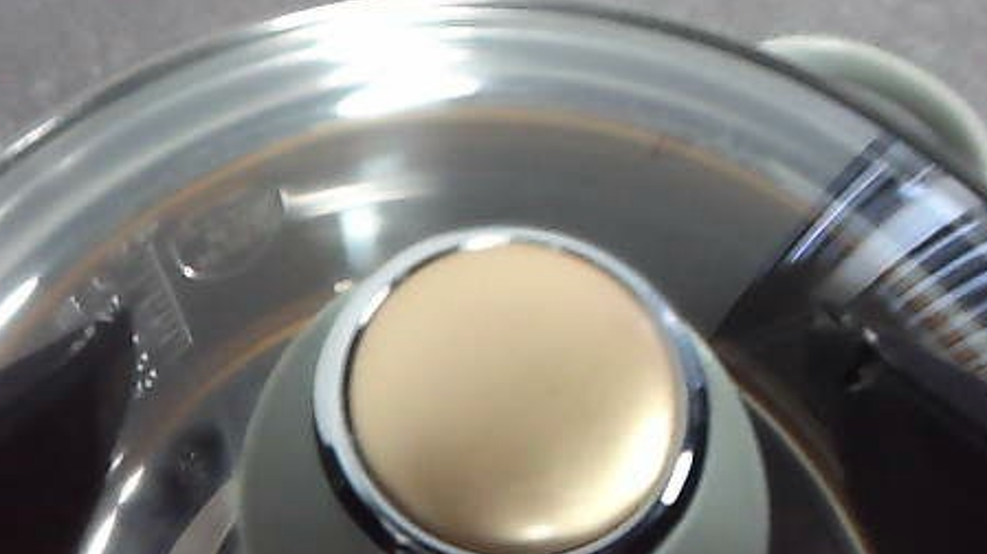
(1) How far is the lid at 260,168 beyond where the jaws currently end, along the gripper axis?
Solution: 8.4 cm.
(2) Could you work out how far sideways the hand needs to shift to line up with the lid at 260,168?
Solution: 4.6 cm left.
